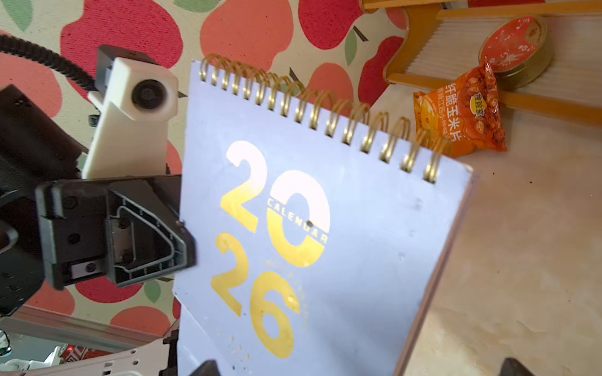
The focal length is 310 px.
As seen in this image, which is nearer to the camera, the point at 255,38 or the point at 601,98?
the point at 601,98

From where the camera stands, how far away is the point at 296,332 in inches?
5.60

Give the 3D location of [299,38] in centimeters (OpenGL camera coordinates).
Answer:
(0.4, 28.5, -65.8)

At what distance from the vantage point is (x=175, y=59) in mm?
605

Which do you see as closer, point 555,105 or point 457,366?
point 457,366

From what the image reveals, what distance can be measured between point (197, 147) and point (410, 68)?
59.7 centimetres

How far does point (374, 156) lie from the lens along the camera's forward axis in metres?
0.098

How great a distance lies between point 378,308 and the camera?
106mm

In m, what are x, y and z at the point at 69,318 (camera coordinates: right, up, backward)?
(-0.467, -0.254, -0.730)

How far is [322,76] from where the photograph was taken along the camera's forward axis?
702 mm

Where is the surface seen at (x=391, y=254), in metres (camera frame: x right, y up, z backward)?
(0.030, -0.021, -0.098)

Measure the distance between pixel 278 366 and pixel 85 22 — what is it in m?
0.598

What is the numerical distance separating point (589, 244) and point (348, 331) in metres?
0.317

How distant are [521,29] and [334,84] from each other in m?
0.384

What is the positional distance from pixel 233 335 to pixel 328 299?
0.085 meters

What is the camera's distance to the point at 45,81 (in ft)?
1.880

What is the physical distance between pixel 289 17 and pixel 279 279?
60.4 cm

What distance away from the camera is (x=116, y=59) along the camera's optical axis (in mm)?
194

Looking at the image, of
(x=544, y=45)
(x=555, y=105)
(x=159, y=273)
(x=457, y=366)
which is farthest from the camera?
(x=544, y=45)

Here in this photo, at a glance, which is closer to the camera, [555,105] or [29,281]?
[29,281]

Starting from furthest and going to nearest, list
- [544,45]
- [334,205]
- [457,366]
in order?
1. [544,45]
2. [457,366]
3. [334,205]

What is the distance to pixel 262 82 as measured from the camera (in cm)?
13.4

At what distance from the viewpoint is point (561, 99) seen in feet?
1.211
